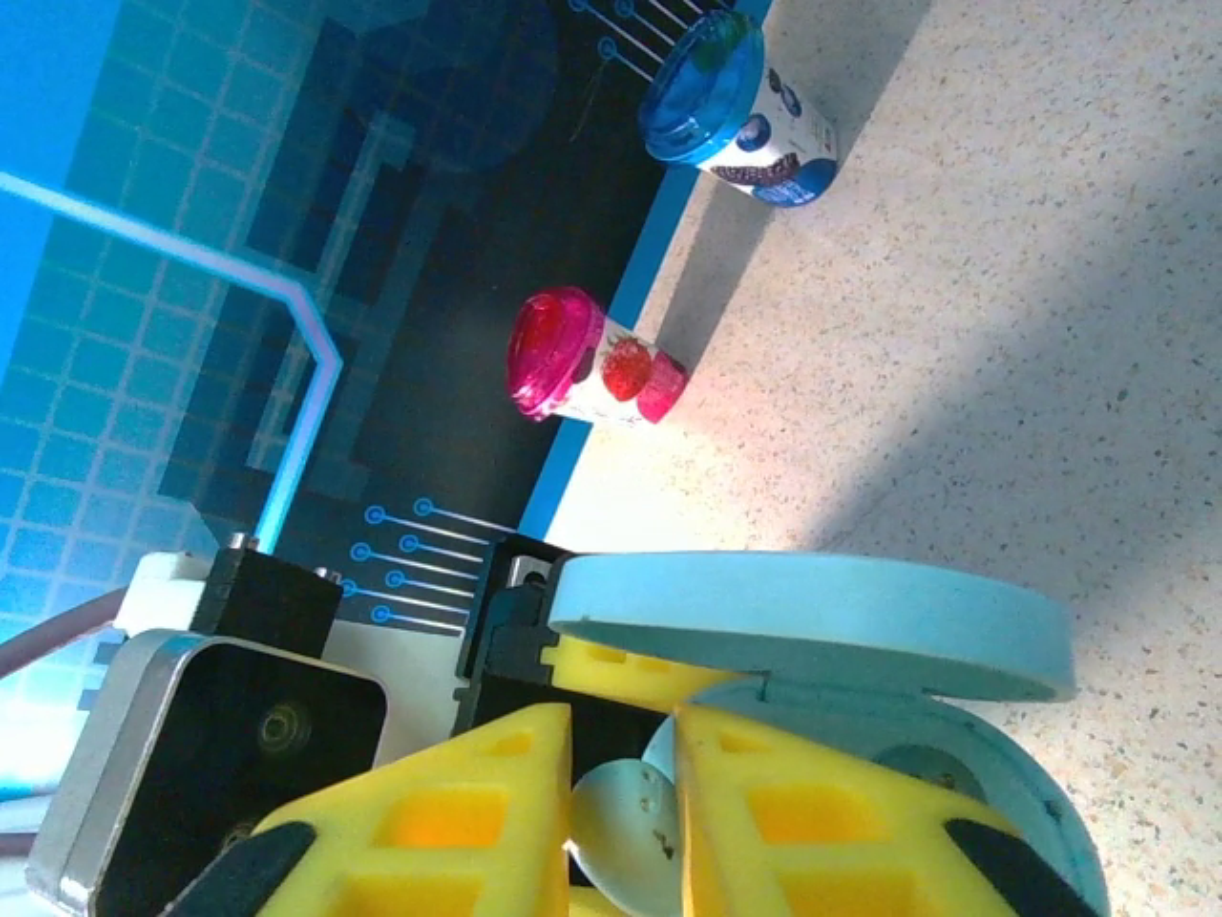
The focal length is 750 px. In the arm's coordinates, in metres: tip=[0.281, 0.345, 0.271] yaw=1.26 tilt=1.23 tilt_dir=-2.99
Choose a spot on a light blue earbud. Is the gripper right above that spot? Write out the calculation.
Light blue earbud: pixel (621, 831)
Going straight down, the gripper lands at: (626, 744)
Error right in the picture ≈ -0.001 m
Error up in the picture ≈ -0.010 m
Picture right, in the arm's axes = (cos(yaw), sin(yaw)) = (cos(1.26), sin(1.26)) = (0.306, 0.952)
Picture up, in the arm's axes = (-sin(yaw), cos(yaw)) = (-0.952, 0.306)
Move = error right × picture right + error up × picture up = -0.001 × (0.306, 0.952) + (-0.010) × (-0.952, 0.306) = (0.009, -0.004) m
Goal = tip + move = (0.281, 0.345) + (0.009, -0.004) = (0.290, 0.341) m
Length of the move = √(0.009² + (-0.004)²) = 0.010 m
Lined up (within 0.02 m)? 0.010 < 0.02, so yes
